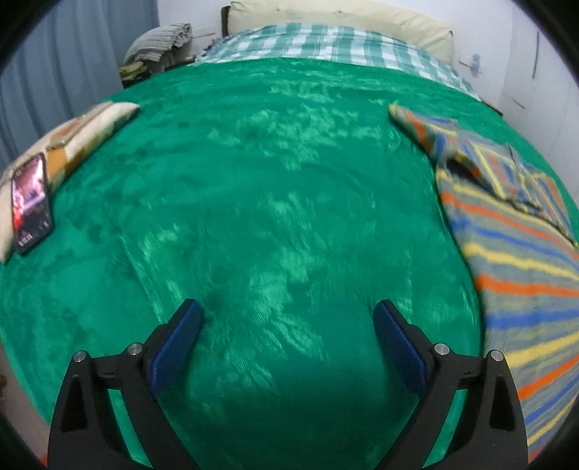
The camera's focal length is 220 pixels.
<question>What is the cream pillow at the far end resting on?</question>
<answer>A checked cloth on the bed</answer>
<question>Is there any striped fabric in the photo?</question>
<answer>Yes, there is.</answer>
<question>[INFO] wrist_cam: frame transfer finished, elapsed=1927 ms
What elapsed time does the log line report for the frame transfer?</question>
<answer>1927 ms</answer>
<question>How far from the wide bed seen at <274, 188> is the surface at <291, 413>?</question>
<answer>Best guess: 15.6 centimeters.</answer>
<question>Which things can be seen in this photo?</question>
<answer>A bed with a green sheet, striped cloths, a checked cloth, a cream pillow, a phone, a grey curtain and two black gripper fingers.</answer>
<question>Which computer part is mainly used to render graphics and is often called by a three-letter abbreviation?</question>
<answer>The GPU</answer>
